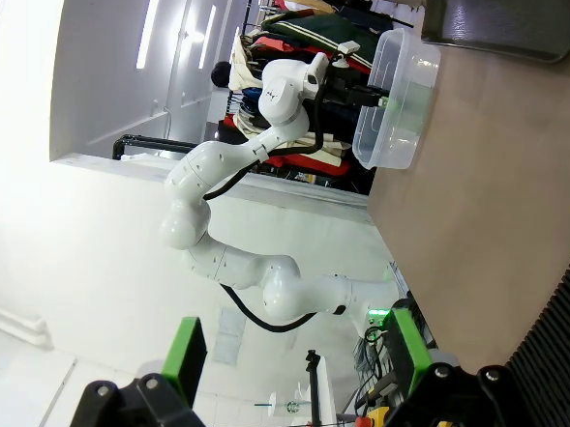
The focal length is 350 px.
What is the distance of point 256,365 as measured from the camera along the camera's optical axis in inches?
99.18

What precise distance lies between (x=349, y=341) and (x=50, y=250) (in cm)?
231.0

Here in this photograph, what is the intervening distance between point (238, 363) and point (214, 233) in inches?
44.20

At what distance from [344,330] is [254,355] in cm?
70.8

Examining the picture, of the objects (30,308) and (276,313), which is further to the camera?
(30,308)

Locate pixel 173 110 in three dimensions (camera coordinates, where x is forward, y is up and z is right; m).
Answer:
(4.278, 1.349, -1.453)

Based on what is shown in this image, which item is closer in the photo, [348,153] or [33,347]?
[348,153]

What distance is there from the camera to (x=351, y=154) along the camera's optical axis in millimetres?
2132

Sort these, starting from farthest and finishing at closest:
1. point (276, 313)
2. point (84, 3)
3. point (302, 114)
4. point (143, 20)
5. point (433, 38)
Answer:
1. point (143, 20)
2. point (84, 3)
3. point (276, 313)
4. point (302, 114)
5. point (433, 38)

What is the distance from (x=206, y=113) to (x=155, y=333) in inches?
178.45

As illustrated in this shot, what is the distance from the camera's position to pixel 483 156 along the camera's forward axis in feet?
1.583

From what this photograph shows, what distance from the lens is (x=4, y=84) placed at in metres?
1.663

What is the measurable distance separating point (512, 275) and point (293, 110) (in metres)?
0.588

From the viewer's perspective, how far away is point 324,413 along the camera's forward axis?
109.0cm

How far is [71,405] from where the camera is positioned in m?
2.175

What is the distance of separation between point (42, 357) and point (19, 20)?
9.036ft

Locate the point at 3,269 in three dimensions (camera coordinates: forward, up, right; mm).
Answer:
(2228, -449, -2371)

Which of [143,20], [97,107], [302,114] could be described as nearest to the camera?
[302,114]

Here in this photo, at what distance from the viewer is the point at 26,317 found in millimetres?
2428

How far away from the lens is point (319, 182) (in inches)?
101.62

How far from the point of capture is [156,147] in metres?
2.198

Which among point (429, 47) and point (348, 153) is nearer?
point (429, 47)

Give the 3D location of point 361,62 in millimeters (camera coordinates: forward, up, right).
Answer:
(1680, 793, 396)
